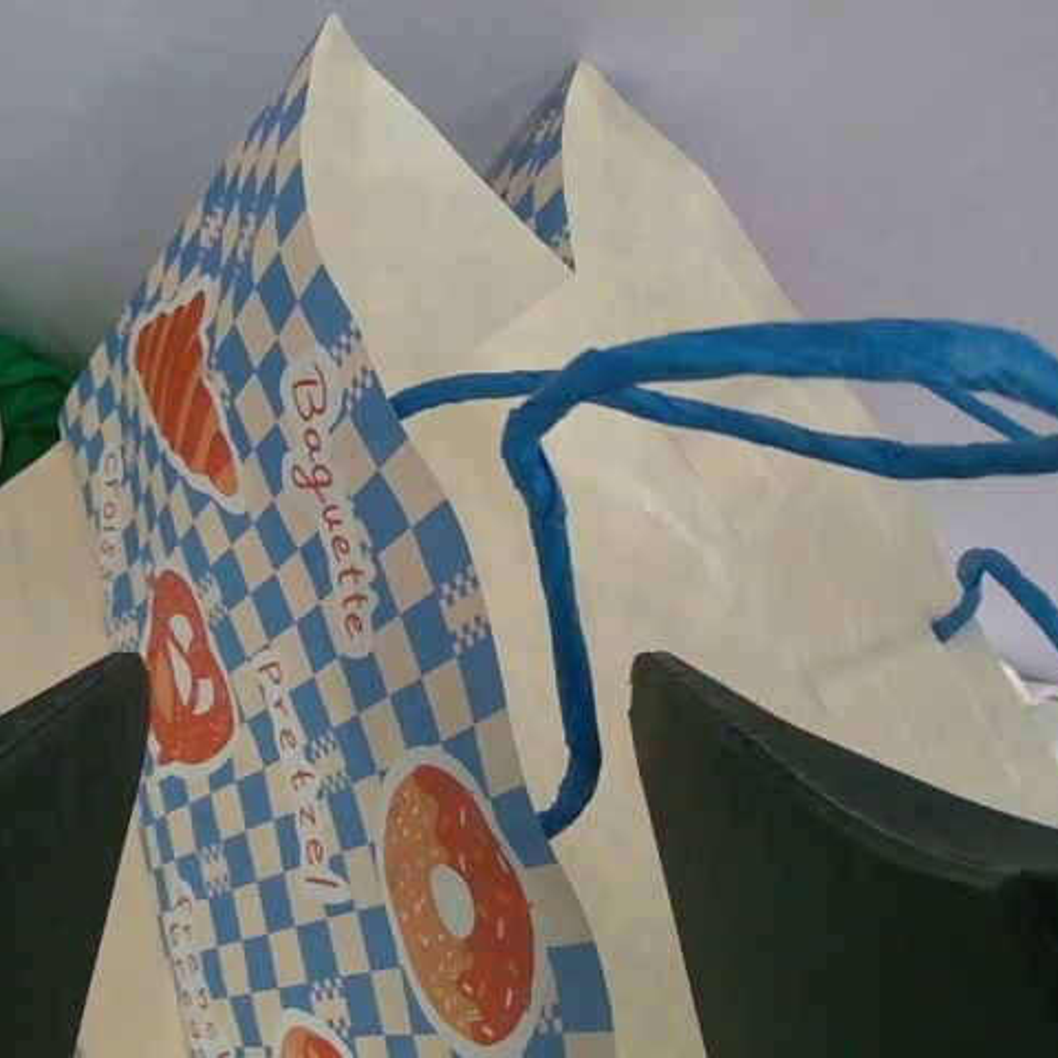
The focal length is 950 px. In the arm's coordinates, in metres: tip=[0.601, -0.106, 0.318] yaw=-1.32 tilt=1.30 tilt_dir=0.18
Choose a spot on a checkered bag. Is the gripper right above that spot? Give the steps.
Checkered bag: at (366, 904)
Going straight down, the gripper lands at: (357, 706)
Error right in the image: about 0.006 m
Error up in the image: about -0.034 m
Image right, in the arm's axes = (cos(yaw), sin(yaw)) = (cos(-1.32), sin(-1.32)) = (0.248, -0.969)
Image up, in the arm's axes = (-sin(yaw), cos(yaw)) = (0.969, 0.248)
Move = error right * image right + error up * image up = 0.006 * (0.248, -0.969) + (-0.034) * (0.969, 0.248) = (-0.031, -0.014) m
New position = tip + move = (0.601, -0.106) + (-0.031, -0.014) = (0.570, -0.120) m
Distance to move = sqrt((-0.031)^2 + (-0.014)^2) = 0.034 m
Lined up (within 0.02 m)? 0.034 >= 0.02, so no
